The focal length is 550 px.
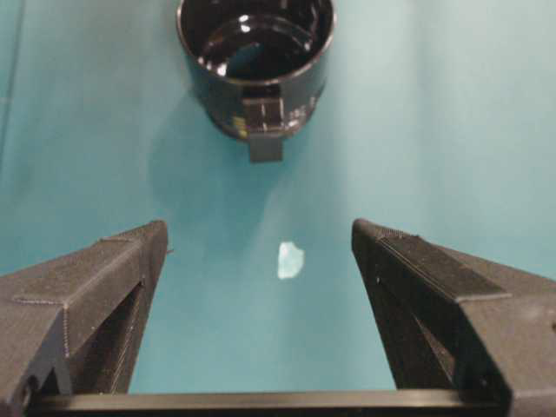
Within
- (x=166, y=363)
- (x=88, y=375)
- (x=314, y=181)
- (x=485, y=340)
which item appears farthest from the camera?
(x=314, y=181)

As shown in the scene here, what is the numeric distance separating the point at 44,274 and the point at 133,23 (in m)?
0.252

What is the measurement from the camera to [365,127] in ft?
0.997

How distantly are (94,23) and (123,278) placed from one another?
9.85 inches

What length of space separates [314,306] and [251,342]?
0.116 ft

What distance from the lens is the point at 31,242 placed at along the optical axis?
11.18 inches

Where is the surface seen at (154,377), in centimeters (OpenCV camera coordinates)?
(-5.4, 8.1, 26.0)

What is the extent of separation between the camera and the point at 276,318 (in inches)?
10.59

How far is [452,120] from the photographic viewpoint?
11.99 inches

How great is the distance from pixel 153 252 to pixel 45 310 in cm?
5.7

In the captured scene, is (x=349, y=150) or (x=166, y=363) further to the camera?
(x=349, y=150)

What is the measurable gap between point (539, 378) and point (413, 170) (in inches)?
8.61

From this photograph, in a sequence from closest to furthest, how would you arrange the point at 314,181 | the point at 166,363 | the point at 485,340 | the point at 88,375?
the point at 485,340 < the point at 88,375 < the point at 166,363 < the point at 314,181

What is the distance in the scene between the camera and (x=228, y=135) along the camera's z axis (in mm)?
301

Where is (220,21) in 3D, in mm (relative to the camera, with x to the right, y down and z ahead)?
(-26, -99, 299)

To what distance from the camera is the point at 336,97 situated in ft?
1.018

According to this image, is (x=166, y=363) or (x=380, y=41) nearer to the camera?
(x=166, y=363)

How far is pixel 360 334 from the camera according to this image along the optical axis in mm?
266

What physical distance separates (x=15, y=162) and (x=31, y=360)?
0.241 metres

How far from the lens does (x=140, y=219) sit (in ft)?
0.943

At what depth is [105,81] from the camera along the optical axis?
316 millimetres

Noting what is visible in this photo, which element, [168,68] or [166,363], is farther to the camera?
[168,68]

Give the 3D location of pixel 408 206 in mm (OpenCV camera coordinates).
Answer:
(73, 1, 288)
